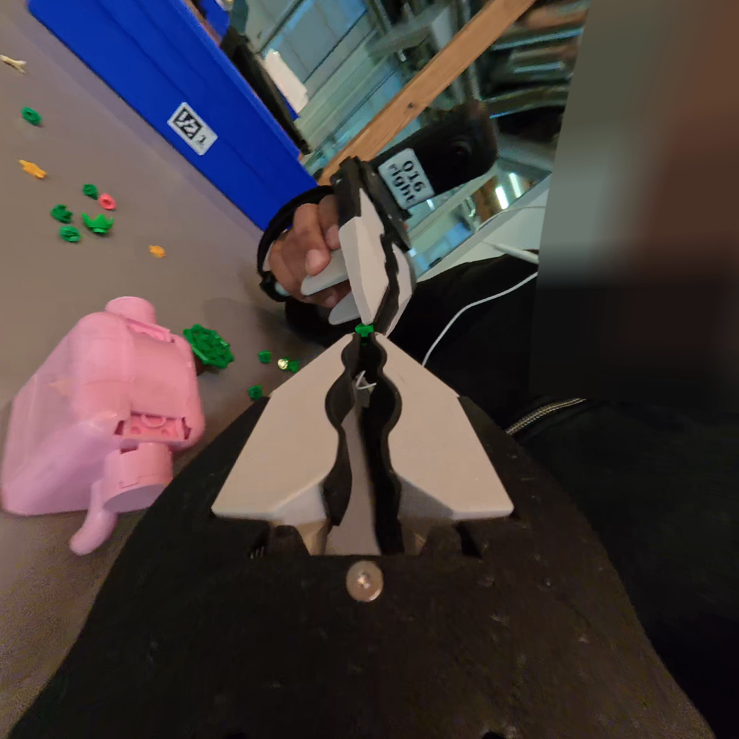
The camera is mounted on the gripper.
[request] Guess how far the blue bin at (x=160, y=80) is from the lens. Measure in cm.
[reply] 31.8 centimetres
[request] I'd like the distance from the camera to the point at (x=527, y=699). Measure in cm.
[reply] 3.9 centimetres
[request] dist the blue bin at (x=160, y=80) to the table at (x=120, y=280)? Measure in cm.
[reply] 29.3 centimetres
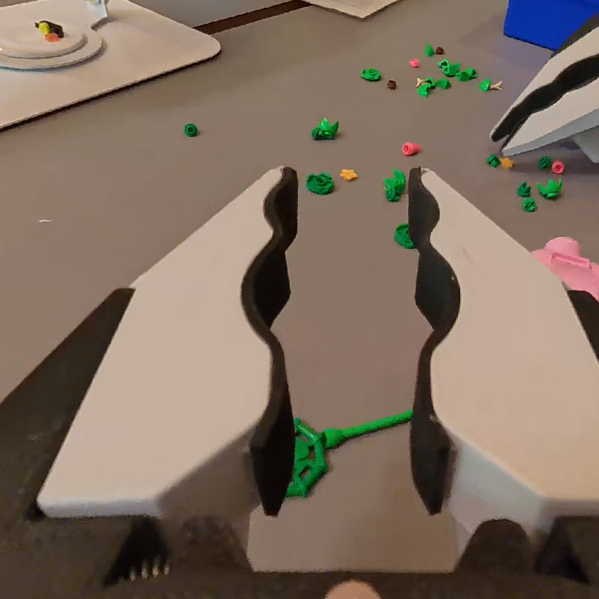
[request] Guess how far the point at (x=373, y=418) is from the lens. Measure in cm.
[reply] 21.9 centimetres
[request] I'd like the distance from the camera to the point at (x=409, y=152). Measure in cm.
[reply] 34.9 centimetres
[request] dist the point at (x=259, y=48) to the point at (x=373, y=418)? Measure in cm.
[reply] 34.8 centimetres
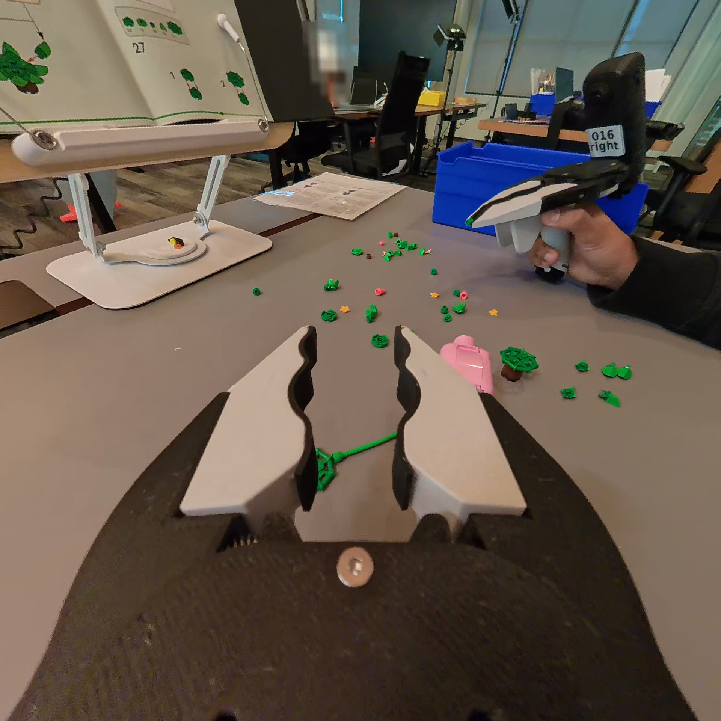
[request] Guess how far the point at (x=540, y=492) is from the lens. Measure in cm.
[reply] 6.6 centimetres
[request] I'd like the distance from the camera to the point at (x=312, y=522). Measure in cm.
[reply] 16.8 centimetres
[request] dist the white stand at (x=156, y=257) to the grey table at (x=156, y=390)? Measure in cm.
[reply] 21.8 centimetres
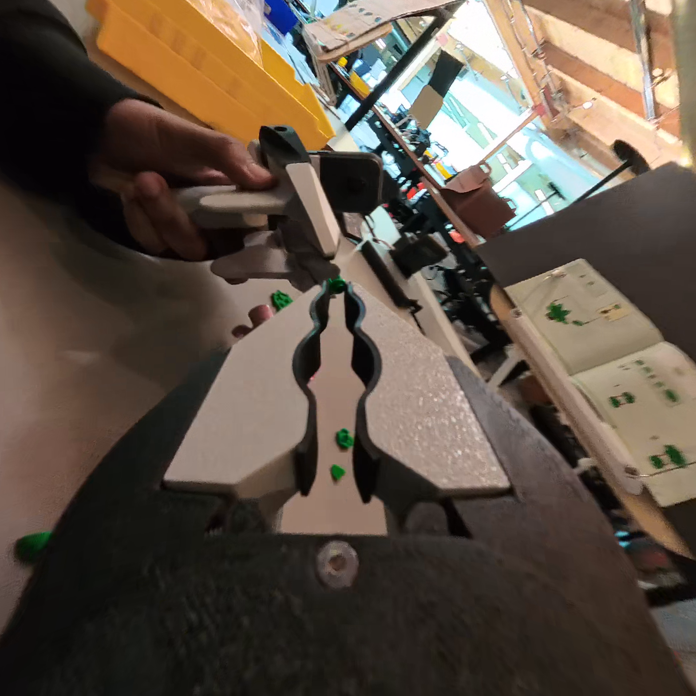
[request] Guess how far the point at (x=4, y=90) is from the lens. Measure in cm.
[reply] 18.3 centimetres
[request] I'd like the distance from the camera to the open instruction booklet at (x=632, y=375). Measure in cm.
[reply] 37.7 centimetres
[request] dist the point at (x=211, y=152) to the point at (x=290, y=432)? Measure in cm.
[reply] 17.9 centimetres
